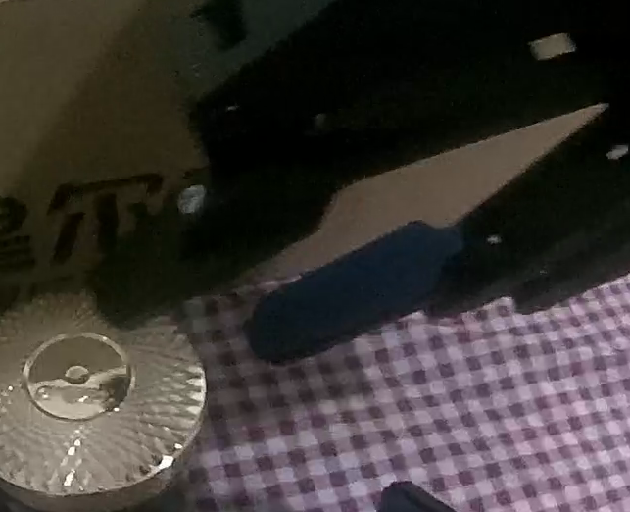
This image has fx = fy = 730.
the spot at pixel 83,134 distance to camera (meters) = 0.157
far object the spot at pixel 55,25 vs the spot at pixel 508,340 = spot at pixel 508,340
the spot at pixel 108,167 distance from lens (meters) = 0.166
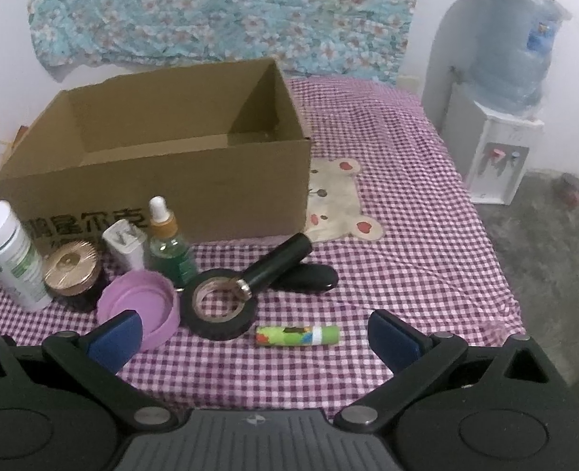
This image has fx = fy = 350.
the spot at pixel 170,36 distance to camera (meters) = 0.905
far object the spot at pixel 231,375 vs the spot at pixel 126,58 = spot at pixel 126,58
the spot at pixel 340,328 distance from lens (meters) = 0.310
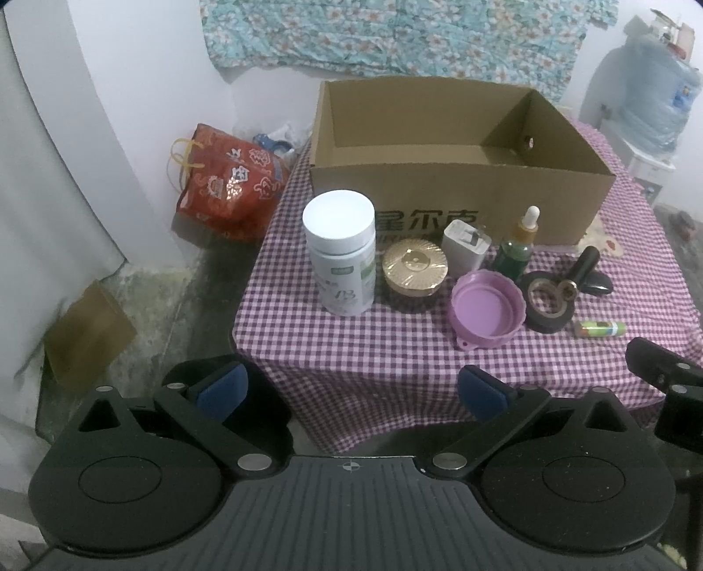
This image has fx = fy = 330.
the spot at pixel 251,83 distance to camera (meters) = 0.958
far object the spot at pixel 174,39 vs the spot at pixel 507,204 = spot at pixel 174,39
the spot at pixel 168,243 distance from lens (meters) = 0.844
